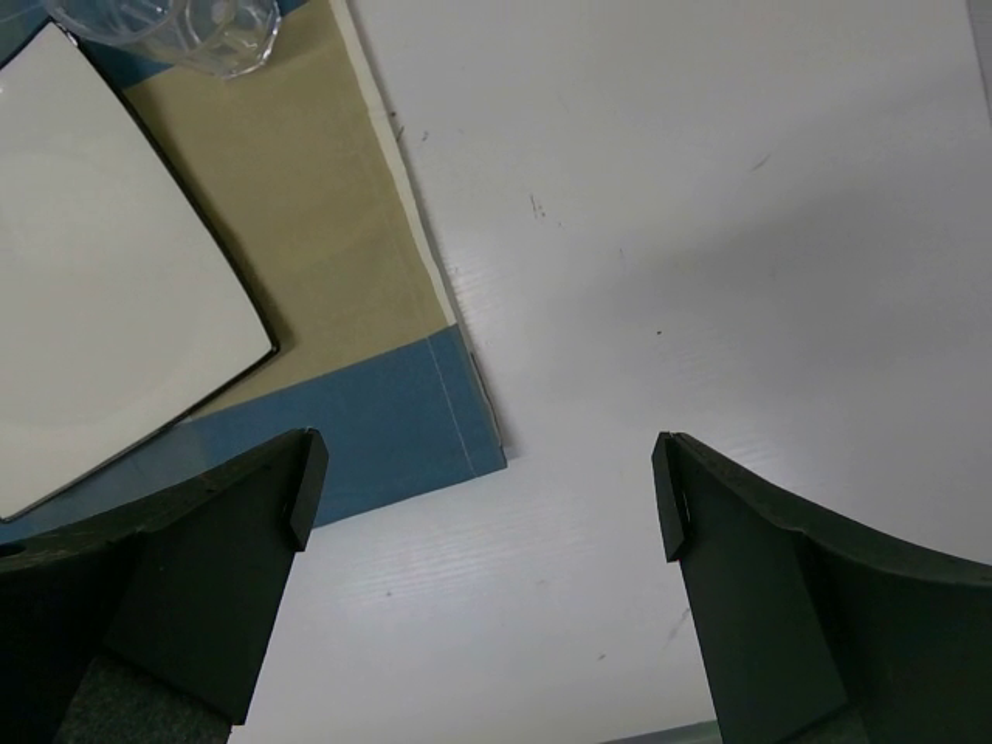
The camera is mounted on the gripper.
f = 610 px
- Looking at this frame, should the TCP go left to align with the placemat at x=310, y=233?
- yes
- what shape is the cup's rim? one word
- Round
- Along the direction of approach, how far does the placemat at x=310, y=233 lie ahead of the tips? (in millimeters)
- The placemat at x=310, y=233: 202 mm.
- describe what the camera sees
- A wrist view of a scuffed white table with a white dark-rimmed plate and a clear plastic or glass cup on a tan and blue cloth at the left, and two dark gripper fingers at the bottom.
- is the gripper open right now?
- Yes, it's open.
